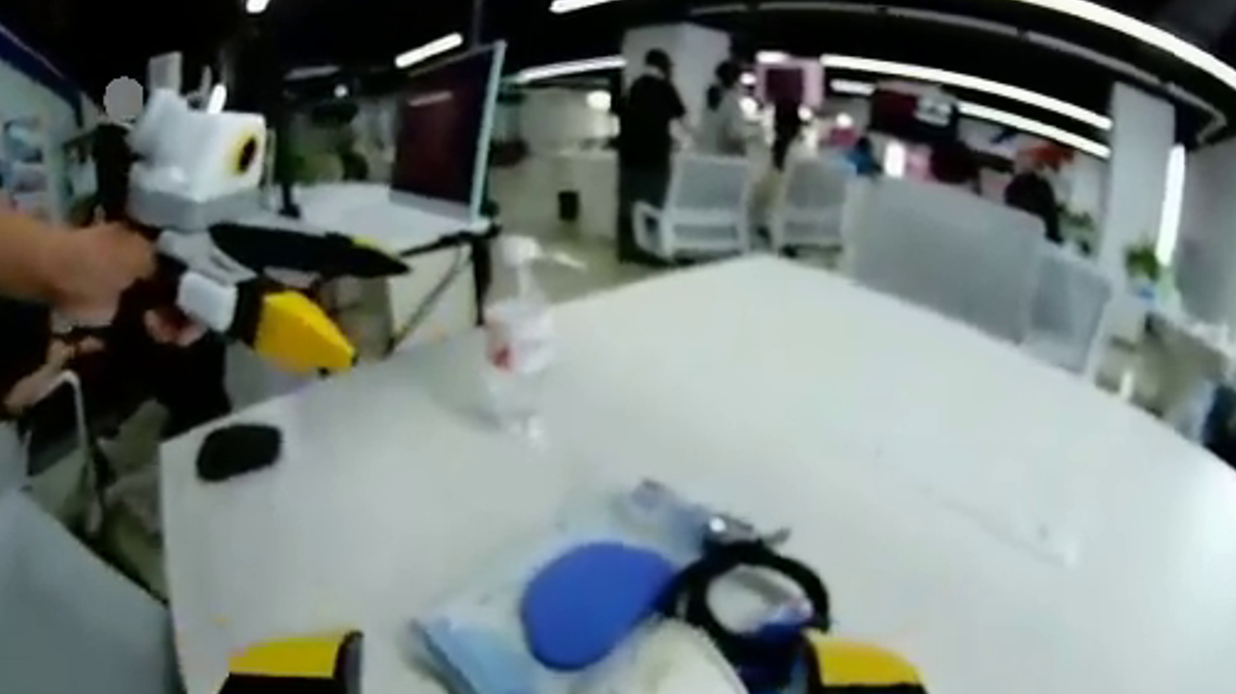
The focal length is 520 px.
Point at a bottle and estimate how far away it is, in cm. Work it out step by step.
Location: (520, 326)
Opposite edges: (515, 431), (523, 237)
Apparent size = √((523 - 515)² + (431 - 237)²) = 194 px
Physical size ≈ 17.9 cm
Depth = focal length × physical size / apparent size = 520 × 17.9 / 194 = 48.0 cm
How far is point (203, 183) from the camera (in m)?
0.198
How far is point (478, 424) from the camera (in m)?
0.502
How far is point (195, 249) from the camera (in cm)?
20.6
